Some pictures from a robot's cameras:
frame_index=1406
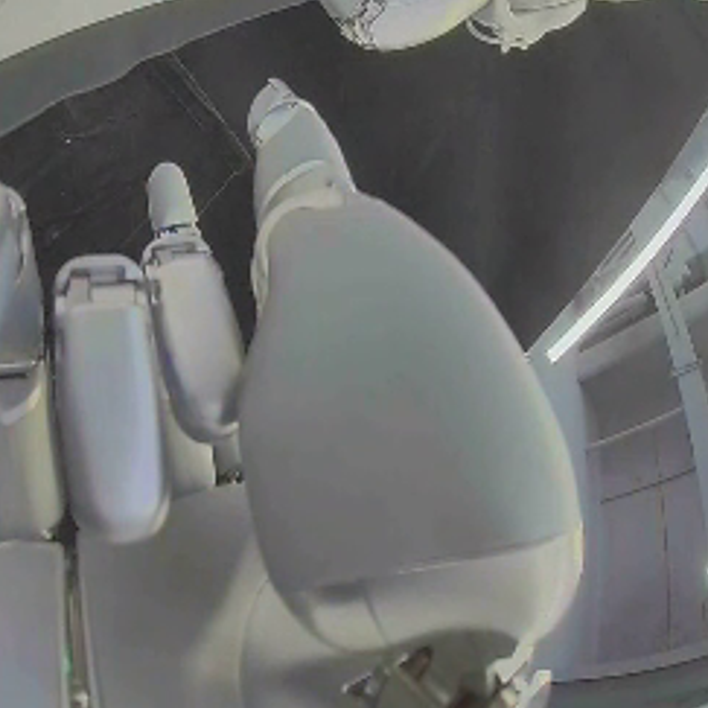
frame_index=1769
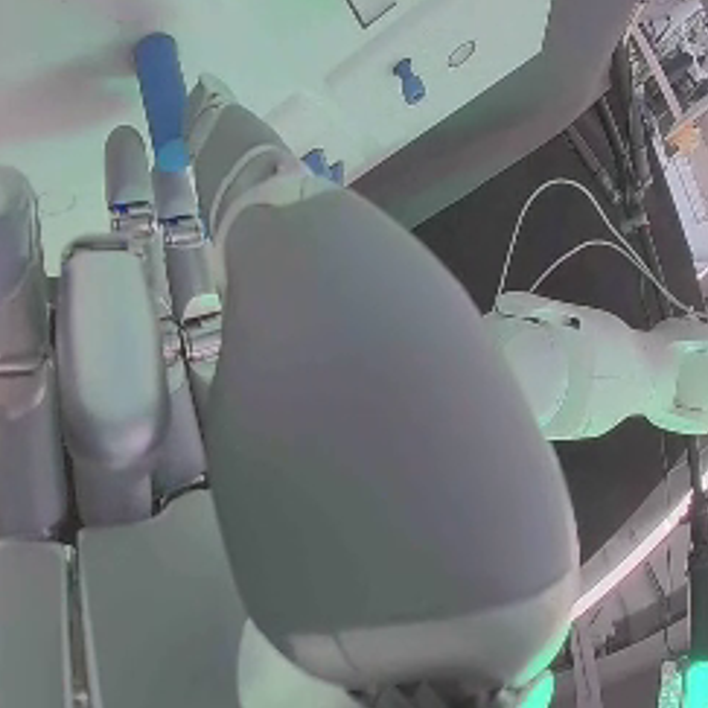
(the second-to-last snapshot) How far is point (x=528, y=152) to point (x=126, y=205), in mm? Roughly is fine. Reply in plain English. Close to 957 millimeters.
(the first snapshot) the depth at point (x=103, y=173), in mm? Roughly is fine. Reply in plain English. 689 millimeters.
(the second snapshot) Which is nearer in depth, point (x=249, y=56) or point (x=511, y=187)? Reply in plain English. Point (x=249, y=56), by the look of it.
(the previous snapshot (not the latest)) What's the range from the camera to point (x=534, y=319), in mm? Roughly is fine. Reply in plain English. Its depth is about 1109 millimeters.
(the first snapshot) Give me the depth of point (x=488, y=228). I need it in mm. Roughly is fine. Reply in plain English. Depth: 979 millimeters.
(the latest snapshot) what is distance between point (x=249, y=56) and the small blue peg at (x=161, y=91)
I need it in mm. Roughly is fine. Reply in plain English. I'd say 63 millimeters.
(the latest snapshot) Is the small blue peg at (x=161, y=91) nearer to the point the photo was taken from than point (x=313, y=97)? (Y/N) Y
